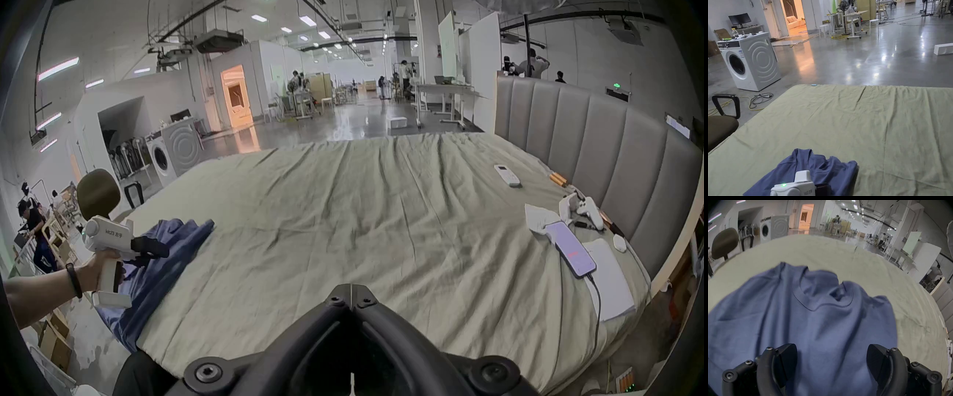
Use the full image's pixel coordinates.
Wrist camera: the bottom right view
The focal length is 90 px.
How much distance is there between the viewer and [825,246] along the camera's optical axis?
1.593 feet

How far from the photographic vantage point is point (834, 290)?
0.622 ft

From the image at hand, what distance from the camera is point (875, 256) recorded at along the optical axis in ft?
2.044

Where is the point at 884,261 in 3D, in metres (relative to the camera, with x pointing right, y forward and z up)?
(0.455, 0.609, 0.322)

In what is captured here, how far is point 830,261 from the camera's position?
33.1cm

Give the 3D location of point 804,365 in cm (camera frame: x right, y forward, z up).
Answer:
(-3.8, 9.4, -9.6)

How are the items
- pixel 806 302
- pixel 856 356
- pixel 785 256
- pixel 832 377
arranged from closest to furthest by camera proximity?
pixel 832 377 < pixel 856 356 < pixel 806 302 < pixel 785 256

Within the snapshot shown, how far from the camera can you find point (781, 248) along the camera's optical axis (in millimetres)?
370

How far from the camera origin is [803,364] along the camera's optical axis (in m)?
0.094

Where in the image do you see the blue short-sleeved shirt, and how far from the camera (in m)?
[800,322], 0.141 m

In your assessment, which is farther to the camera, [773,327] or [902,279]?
[902,279]

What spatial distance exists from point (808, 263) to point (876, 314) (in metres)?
0.270

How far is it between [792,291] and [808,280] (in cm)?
4.7

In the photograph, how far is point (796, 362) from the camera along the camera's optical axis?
0.093 metres

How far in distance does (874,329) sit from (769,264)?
1.240 ft

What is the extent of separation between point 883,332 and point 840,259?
0.342m

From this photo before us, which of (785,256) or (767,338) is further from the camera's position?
(785,256)

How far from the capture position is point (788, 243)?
461 millimetres
